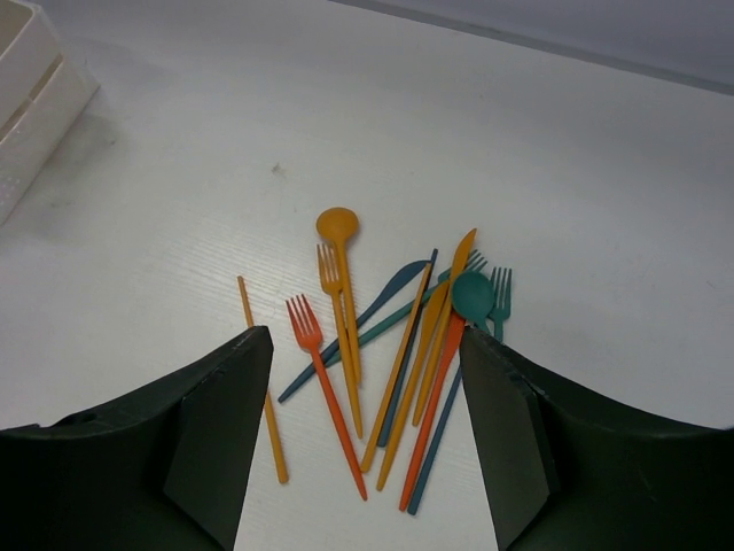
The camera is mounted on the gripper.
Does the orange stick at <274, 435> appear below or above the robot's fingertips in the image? Below
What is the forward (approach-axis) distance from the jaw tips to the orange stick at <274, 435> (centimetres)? 6.1 centimetres
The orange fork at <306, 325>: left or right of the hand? Left
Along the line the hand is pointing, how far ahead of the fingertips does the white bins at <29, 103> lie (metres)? 0.300 metres
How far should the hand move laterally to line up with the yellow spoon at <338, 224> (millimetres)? Left 25 millimetres
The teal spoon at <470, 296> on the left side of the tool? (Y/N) N
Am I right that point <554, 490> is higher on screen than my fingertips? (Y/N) N
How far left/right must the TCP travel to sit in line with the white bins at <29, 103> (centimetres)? Left 30.7 centimetres
